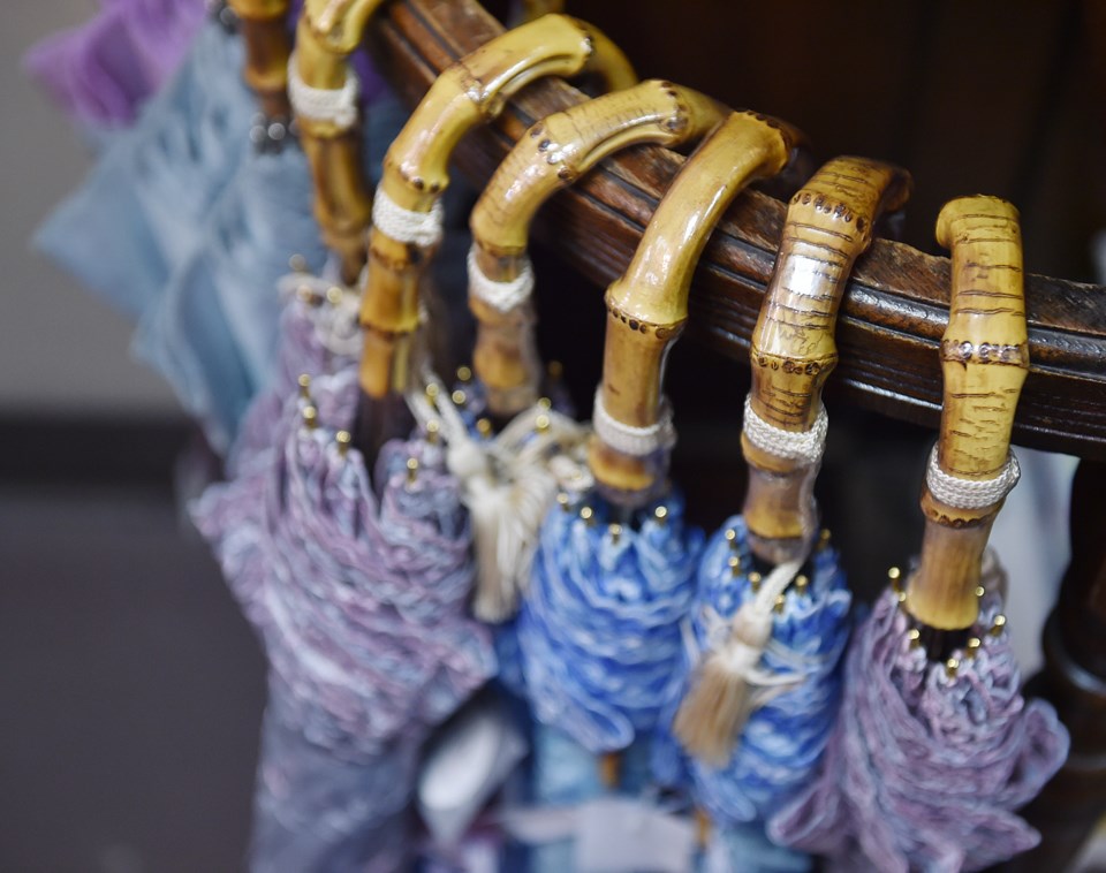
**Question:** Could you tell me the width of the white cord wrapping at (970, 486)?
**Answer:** around 2.8 cm

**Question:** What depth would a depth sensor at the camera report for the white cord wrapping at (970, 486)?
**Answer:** around 59.8 cm

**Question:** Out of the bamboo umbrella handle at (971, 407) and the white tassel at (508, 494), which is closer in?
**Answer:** the bamboo umbrella handle

